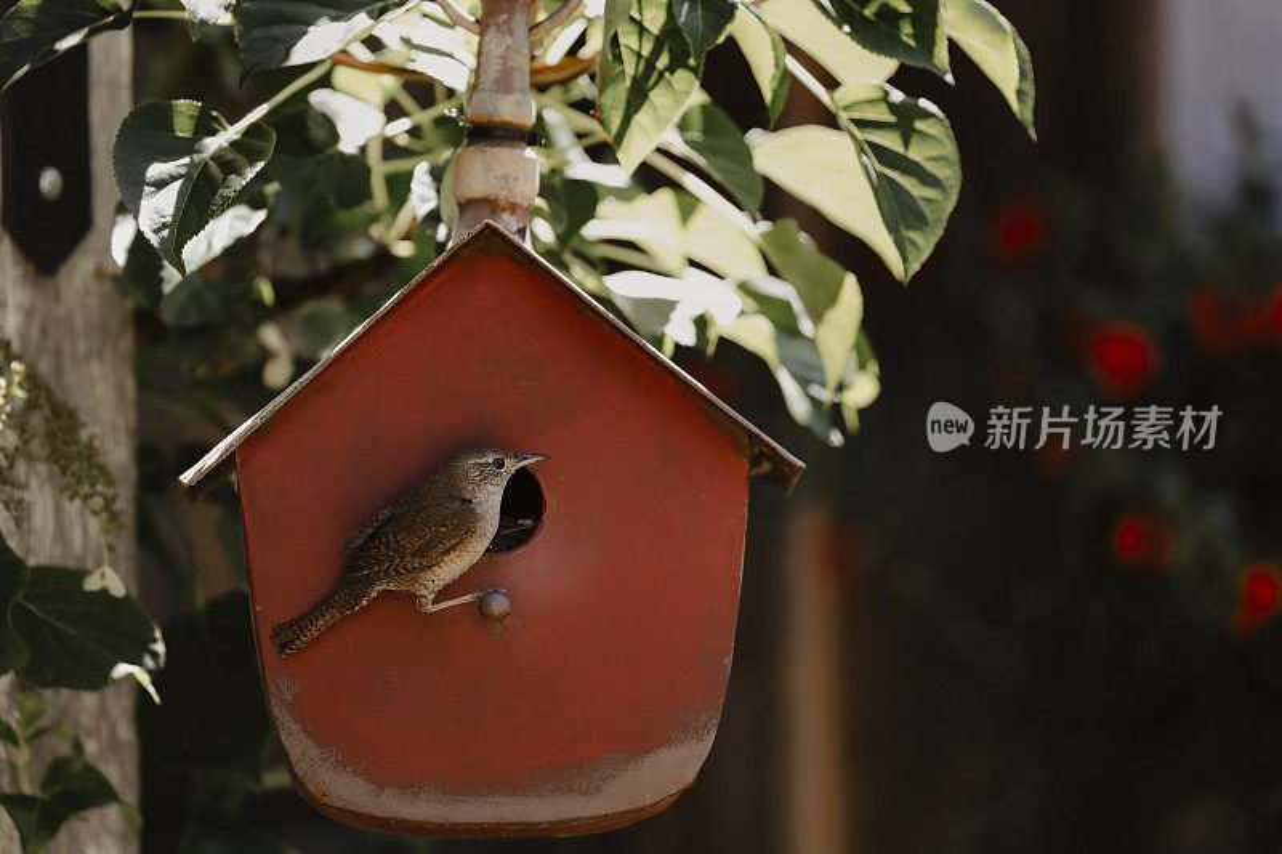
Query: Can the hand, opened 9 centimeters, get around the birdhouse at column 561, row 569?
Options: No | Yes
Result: No
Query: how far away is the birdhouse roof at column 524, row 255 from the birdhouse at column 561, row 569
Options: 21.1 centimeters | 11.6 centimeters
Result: 11.6 centimeters
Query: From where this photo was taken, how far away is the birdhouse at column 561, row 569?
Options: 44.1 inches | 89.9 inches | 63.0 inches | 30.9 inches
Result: 30.9 inches
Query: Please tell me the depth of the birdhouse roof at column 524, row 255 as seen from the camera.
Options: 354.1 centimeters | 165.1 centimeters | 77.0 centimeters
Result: 77.0 centimeters
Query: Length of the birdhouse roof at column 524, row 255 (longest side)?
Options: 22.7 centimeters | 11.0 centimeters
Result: 22.7 centimeters
